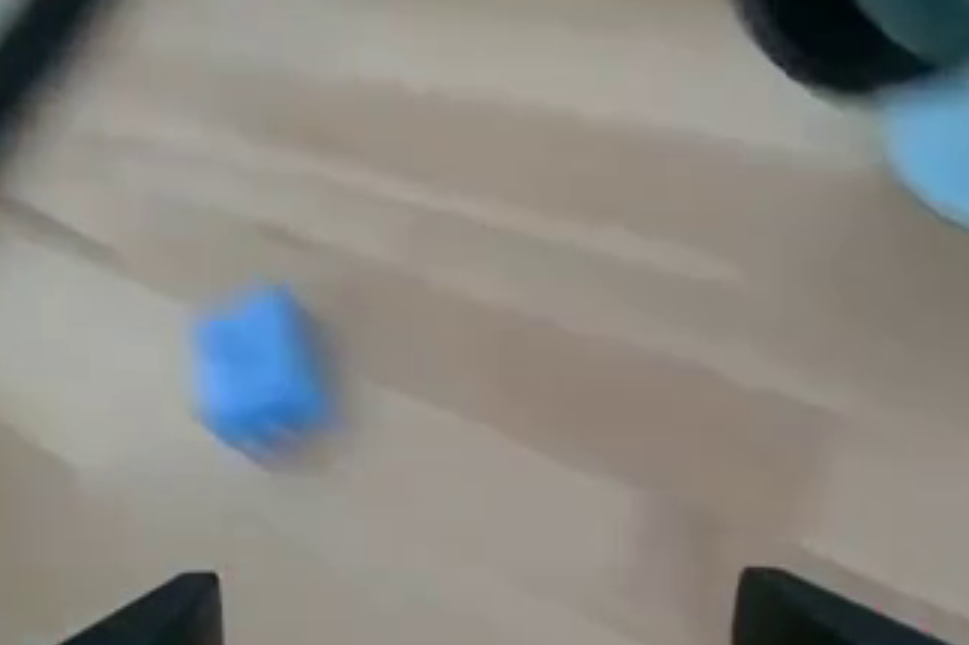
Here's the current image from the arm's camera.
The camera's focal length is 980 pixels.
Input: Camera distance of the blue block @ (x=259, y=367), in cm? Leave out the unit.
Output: 39.7
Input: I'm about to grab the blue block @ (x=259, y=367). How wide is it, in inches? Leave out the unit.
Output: 2.0
